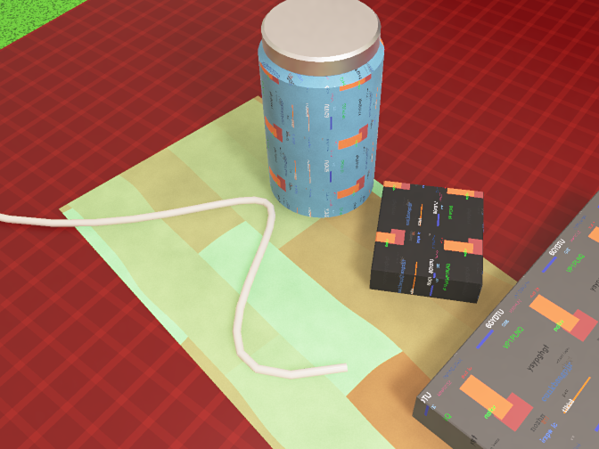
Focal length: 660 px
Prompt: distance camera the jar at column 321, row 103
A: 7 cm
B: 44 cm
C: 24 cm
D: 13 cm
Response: B: 44 cm

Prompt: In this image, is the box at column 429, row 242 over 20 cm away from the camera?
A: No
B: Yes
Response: B: Yes

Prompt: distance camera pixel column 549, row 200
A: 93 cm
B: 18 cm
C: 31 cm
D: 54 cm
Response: D: 54 cm

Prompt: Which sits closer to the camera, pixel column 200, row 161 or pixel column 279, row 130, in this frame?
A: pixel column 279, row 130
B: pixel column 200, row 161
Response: A: pixel column 279, row 130

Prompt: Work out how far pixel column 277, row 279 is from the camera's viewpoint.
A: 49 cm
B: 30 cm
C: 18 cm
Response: A: 49 cm

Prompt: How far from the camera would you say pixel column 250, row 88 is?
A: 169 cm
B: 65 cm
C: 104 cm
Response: B: 65 cm

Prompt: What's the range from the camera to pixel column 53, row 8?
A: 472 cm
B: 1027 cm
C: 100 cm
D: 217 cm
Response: D: 217 cm

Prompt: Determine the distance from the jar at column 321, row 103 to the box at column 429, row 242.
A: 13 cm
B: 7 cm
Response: A: 13 cm

